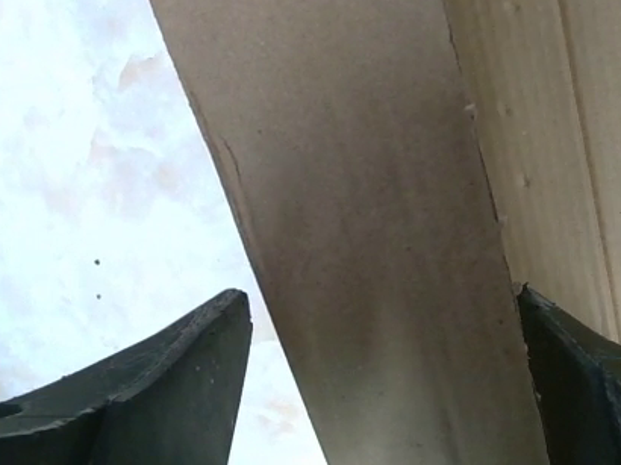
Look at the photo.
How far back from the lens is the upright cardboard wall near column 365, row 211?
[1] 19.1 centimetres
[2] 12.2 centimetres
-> [2]
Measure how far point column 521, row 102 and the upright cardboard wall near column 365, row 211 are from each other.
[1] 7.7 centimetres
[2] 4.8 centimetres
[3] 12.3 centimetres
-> [1]
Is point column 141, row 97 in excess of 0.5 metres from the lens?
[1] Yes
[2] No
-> [2]
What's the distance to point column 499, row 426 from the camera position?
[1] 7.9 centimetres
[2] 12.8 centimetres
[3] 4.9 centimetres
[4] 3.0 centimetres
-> [2]
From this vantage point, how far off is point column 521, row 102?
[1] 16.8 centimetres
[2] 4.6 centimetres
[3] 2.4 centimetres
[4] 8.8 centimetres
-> [1]
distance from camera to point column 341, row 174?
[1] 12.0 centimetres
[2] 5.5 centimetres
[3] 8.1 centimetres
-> [1]
